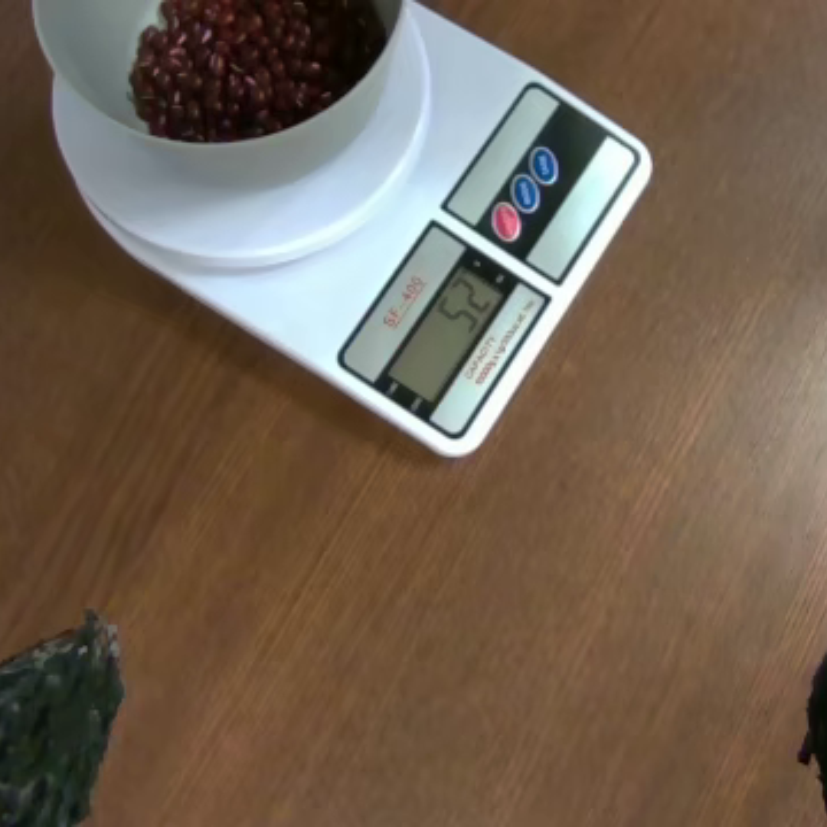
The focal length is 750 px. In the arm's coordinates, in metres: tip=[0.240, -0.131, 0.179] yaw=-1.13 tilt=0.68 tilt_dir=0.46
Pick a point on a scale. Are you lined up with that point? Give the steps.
Scale: pixel (400, 265)
Spot straight below the gripper: (480, 615)
Error right in the picture ≈ -0.032 m
Error up in the picture ≈ 0.130 m
Picture right, in the arm's axes = (cos(yaw), sin(yaw)) = (cos(-1.13), sin(-1.13)) = (0.427, -0.904)
Picture up, in the arm's axes = (-sin(yaw), cos(yaw)) = (0.904, 0.427)
Move = error right × picture right + error up × picture up = -0.032 × (0.427, -0.904) + 0.130 × (0.904, 0.427) = (0.104, 0.084) m
Goal = tip + move = (0.240, -0.131) + (0.104, 0.084) = (0.344, -0.047) m
Length of the move = √(0.104² + 0.084²) = 0.134 m
Lined up (within 0.02 m)? 0.134 ≥ 0.02, so no
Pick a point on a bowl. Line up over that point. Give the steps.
Bowl: pixel (295, 145)
Spot straight below the gripper: (480, 615)
Error right in the picture ≈ -0.062 m
Error up in the picture ≈ 0.151 m
Picture right, in the arm's axes = (cos(yaw), sin(yaw)) = (cos(-1.13), sin(-1.13)) = (0.427, -0.904)
Picture up, in the arm's axes = (-sin(yaw), cos(yaw)) = (0.904, 0.427)
Move = error right × picture right + error up × picture up = -0.062 × (0.427, -0.904) + 0.151 × (0.904, 0.427) = (0.110, 0.121) m
Goal = tip + move = (0.240, -0.131) + (0.110, 0.121) = (0.350, -0.010) m
Length of the move = √(0.110² + 0.121²) = 0.164 m
Lined up to begin with (within 0.02 m)? 0.164 ≥ 0.02, so no
